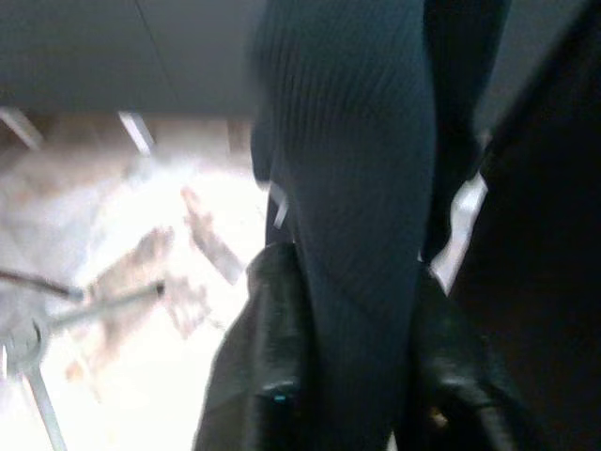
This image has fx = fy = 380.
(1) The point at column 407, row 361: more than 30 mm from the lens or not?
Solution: yes
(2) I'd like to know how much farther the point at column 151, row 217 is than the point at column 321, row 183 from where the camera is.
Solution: 918 mm
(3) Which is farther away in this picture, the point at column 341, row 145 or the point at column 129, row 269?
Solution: the point at column 129, row 269
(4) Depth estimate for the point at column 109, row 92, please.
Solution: 858 mm
